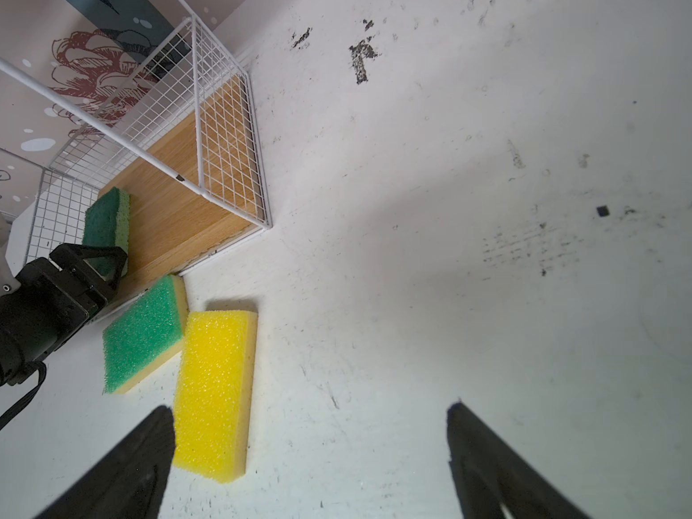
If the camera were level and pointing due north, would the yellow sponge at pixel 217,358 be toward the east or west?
west
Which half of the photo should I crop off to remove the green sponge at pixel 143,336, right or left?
left
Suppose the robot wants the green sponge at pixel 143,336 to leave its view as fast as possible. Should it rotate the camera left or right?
right
